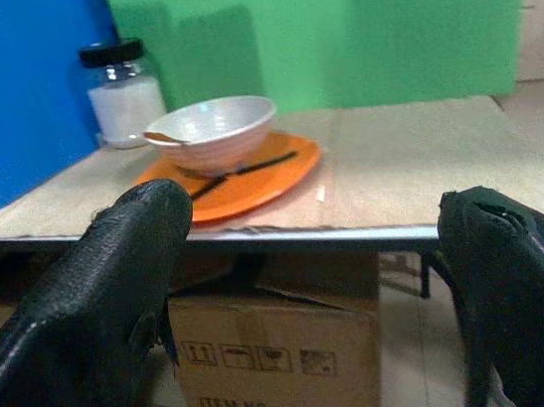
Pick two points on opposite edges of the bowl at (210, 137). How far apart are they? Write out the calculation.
Real span ≈ 12.8 cm
Edge pixels: (160, 151), (271, 122)
Span in pixels = sqrt((271 - 160)^2 + (151 - 122)^2) = 115 px
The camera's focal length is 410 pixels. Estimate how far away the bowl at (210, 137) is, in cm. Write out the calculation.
Distance = focal length * real span / span in pixels = 410 * 12.8 / 115 = 45.6 cm
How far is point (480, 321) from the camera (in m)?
0.080
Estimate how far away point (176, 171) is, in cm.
50.8
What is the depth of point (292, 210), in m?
0.407
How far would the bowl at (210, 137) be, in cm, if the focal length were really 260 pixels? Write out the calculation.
Distance = focal length * real span / span in pixels = 260 * 12.8 / 115 = 28.9 cm
